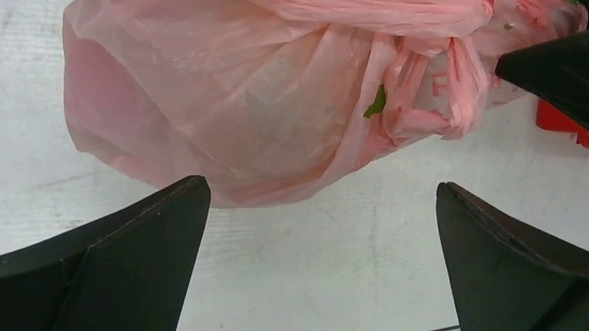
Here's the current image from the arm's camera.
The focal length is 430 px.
**Going 120 mm along the direction the fingers point: short of the bag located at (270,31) still? (yes/no)**
No

**Tell me whether the bag sits left of the fingers. (yes/no)**
Yes

